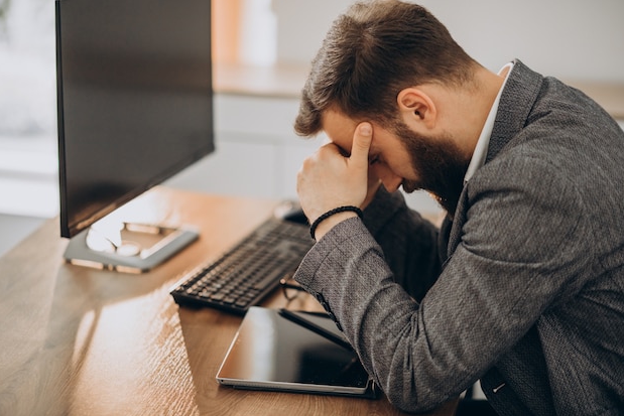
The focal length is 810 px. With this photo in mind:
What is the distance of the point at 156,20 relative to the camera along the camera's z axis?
61.7 inches

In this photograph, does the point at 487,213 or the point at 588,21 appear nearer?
the point at 487,213

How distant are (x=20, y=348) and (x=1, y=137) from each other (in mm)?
2670

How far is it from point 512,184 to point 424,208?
1791 millimetres

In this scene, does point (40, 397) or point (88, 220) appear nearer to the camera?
point (40, 397)

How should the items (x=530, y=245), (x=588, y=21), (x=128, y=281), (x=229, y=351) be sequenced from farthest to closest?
(x=588, y=21) > (x=128, y=281) > (x=229, y=351) > (x=530, y=245)

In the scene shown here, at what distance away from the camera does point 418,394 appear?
1.09m

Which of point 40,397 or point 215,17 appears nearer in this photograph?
point 40,397

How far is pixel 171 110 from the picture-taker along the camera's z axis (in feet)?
5.47

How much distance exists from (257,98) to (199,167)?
399mm

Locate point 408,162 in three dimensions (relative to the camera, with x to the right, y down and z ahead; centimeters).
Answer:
(15, -7, 127)

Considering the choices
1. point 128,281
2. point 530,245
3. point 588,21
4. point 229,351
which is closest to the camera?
point 530,245

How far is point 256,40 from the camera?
329 cm

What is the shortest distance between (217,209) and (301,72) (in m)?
1.40

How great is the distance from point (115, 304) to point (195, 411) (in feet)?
1.19

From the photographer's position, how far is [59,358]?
4.00ft

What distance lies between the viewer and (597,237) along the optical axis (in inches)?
41.8

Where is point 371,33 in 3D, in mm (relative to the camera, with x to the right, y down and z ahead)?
(88, -259, 1199)

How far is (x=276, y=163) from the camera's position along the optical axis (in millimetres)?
2944

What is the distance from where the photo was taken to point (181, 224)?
1.77m

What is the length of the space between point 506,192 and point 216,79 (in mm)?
2104

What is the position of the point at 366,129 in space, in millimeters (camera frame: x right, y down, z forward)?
(84, -122, 1249)

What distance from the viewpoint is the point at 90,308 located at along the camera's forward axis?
1.37 meters
